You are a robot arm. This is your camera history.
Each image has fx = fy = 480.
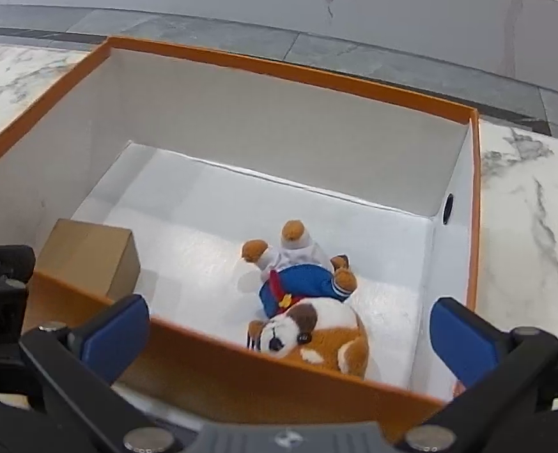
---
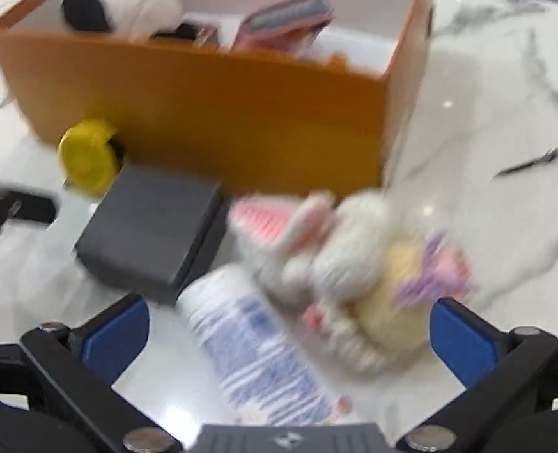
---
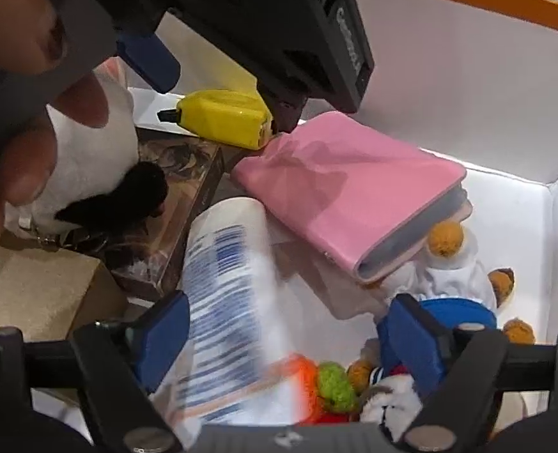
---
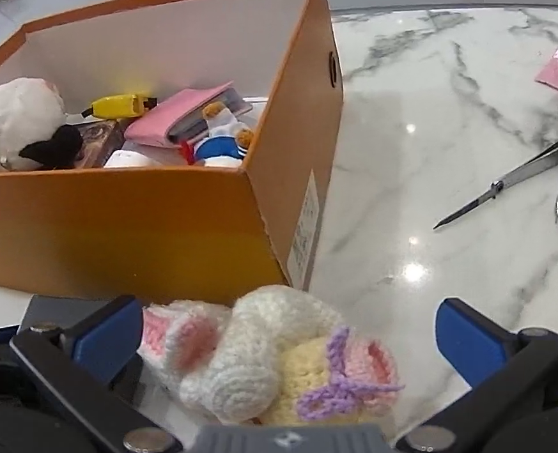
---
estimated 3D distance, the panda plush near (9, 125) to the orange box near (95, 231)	16.4 cm
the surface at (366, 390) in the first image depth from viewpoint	17.9 cm
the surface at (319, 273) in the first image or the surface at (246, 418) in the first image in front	the surface at (246, 418) in the first image
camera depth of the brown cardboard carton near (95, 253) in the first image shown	29.9 cm
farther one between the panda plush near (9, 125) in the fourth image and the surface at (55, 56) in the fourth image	the surface at (55, 56) in the fourth image
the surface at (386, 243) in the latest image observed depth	28.4 cm
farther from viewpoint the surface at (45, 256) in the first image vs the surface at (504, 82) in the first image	the surface at (504, 82) in the first image
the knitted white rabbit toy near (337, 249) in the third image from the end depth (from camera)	19.9 cm
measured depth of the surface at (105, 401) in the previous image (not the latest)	6.8 cm
